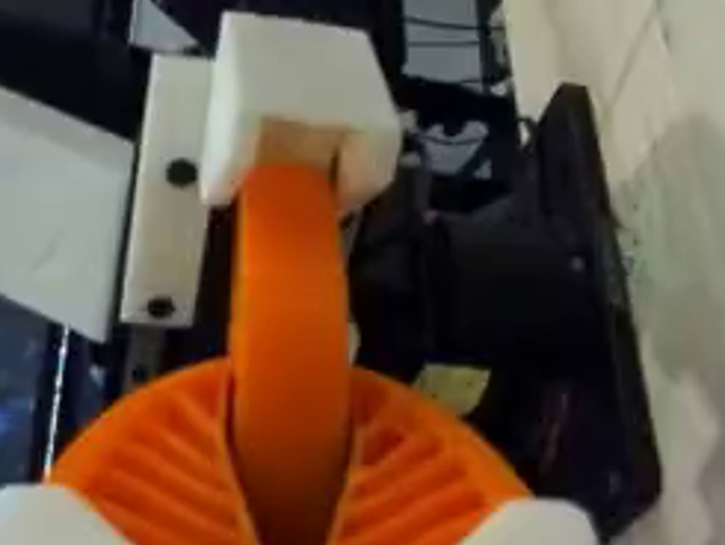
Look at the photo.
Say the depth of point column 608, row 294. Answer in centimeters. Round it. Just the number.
43

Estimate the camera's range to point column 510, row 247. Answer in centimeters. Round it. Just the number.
44

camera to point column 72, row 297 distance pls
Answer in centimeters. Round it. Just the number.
31

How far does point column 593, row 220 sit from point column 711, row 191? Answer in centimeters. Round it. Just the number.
7

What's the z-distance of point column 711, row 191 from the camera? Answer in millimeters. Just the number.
387

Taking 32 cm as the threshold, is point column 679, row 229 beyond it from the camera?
yes

